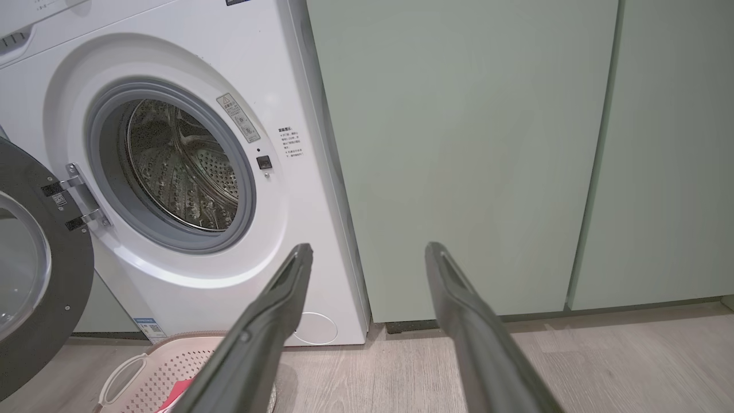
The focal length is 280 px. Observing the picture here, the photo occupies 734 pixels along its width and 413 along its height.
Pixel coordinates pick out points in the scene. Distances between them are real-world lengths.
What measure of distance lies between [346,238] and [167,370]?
1.746 ft

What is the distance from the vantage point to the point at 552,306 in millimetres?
611

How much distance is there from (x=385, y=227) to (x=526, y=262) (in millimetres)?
294

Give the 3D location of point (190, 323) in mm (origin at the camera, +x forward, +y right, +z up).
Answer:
(717, -463, -241)

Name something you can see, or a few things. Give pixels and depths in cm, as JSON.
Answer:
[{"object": "door", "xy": [74, 269], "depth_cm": 53.8}]

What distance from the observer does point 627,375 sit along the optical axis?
1.806 ft

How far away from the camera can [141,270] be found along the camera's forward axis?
2.093 ft

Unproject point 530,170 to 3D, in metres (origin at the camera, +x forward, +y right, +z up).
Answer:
(0.475, 0.275, 0.103)

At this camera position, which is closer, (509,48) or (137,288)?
(509,48)

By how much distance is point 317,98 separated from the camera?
0.453 meters

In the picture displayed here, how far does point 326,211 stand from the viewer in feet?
1.714

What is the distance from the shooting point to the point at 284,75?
41.8cm

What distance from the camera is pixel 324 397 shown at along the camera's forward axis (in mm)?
623

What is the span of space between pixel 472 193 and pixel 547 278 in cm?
26.1

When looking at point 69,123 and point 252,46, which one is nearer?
point 252,46

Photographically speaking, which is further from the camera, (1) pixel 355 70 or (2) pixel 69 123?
(2) pixel 69 123

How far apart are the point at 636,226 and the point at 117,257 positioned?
109.2 cm

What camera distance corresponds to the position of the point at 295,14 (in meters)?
0.397
